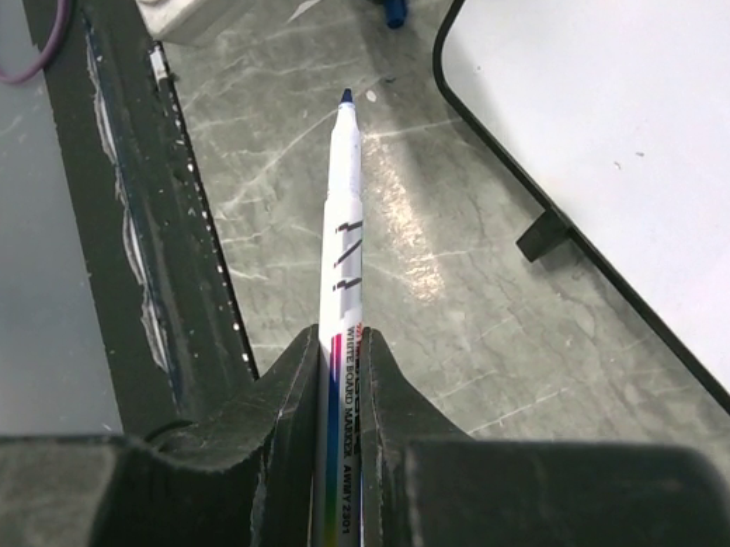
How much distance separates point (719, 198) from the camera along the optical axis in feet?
0.667

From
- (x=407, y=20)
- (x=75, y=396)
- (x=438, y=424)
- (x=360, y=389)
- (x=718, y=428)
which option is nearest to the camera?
(x=438, y=424)

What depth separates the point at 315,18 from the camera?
0.360 meters

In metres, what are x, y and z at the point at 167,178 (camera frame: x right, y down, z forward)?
(-0.142, -0.068, 0.396)

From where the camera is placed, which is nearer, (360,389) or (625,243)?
(360,389)

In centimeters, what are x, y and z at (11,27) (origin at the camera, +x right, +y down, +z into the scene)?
(-32.4, -22.6, 49.9)

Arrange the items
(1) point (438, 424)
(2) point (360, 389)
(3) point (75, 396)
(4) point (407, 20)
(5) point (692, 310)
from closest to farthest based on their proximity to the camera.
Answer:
1. (1) point (438, 424)
2. (2) point (360, 389)
3. (5) point (692, 310)
4. (4) point (407, 20)
5. (3) point (75, 396)

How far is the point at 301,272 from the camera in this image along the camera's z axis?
1.115 ft

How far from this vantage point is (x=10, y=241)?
46.0 centimetres

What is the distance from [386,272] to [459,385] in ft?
0.245

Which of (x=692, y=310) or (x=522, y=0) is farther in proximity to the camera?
(x=522, y=0)

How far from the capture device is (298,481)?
96mm

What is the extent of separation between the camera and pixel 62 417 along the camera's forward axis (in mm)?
407

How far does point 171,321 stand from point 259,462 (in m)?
0.331

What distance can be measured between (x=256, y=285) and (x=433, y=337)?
12.2cm

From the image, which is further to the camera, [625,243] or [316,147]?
[316,147]

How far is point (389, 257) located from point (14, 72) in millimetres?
409

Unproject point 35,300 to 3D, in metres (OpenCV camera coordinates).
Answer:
(-0.265, 0.022, 0.437)

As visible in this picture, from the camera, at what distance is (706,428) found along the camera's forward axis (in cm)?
24.2

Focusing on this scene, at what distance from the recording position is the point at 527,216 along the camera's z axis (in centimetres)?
28.7

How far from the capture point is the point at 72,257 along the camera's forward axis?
1.393 ft

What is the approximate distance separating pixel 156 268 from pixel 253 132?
0.118m

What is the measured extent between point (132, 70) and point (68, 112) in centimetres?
7.2
